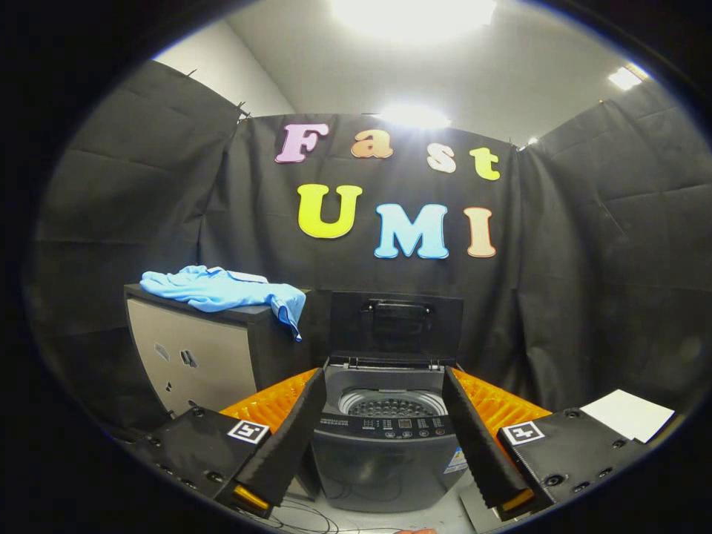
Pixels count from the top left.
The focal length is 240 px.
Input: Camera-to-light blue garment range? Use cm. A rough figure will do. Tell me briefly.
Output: Estimated at 37 cm.
